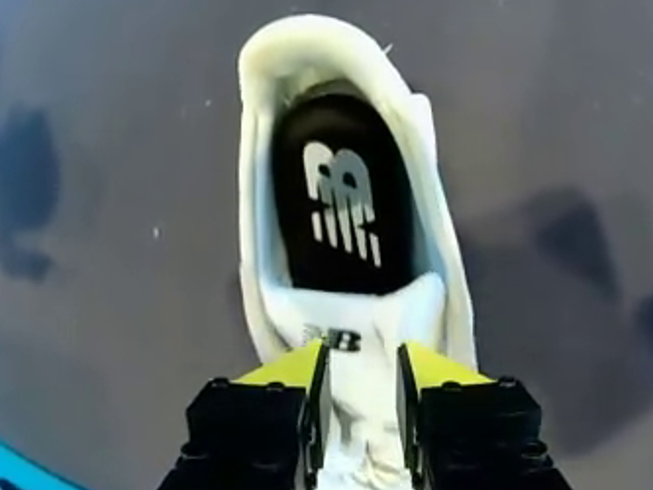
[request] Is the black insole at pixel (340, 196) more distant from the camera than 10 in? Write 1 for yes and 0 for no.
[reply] 0
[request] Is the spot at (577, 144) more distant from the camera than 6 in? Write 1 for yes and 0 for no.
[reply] 1
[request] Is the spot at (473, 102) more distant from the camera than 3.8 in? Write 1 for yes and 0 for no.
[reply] 1
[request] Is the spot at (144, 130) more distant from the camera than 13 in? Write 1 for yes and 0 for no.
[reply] 0
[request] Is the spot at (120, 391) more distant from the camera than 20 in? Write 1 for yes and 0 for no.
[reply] 0
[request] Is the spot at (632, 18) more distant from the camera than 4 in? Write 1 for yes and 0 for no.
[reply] 1
